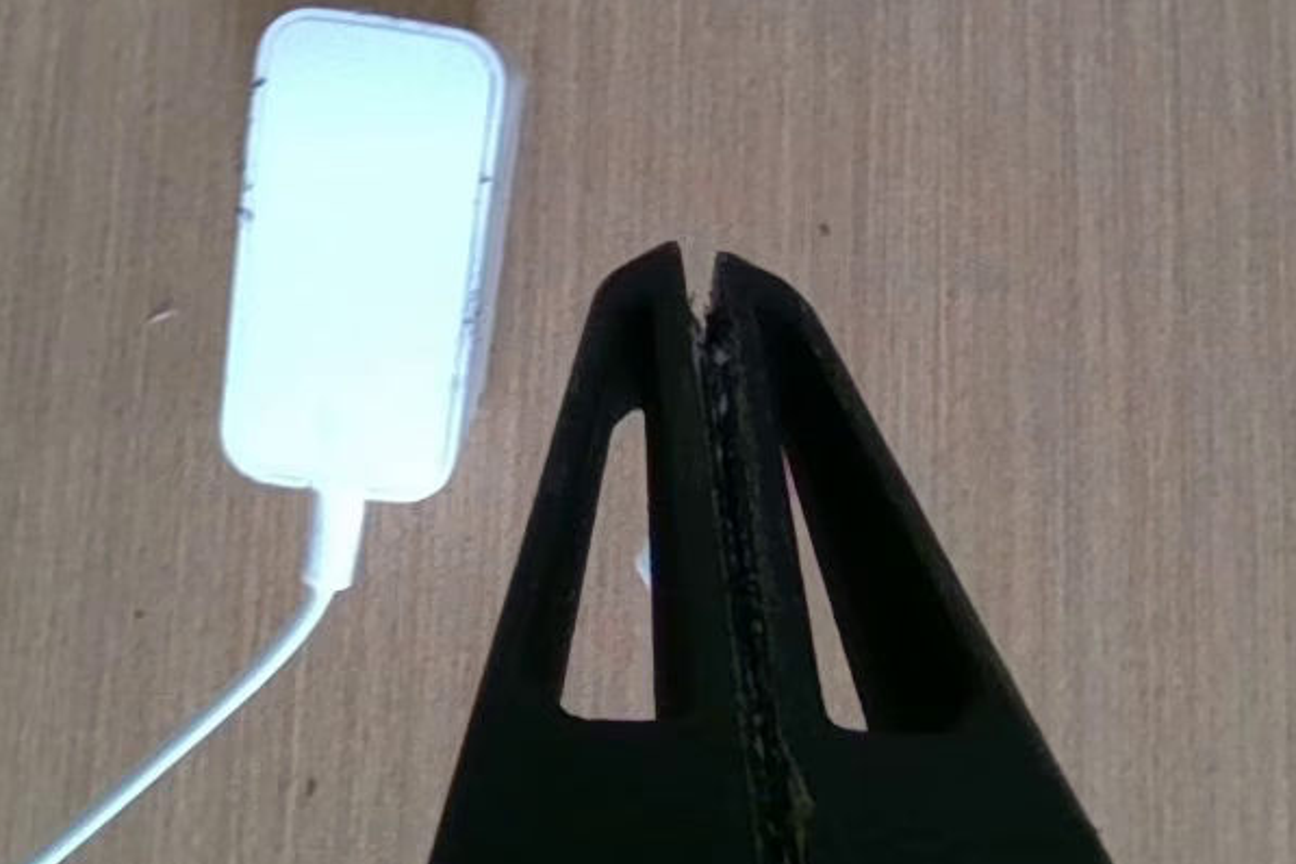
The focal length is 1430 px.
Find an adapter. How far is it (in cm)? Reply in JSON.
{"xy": [367, 255], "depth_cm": 16.1}
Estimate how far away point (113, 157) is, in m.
0.212
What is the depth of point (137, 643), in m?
0.204
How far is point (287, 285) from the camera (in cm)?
16.2
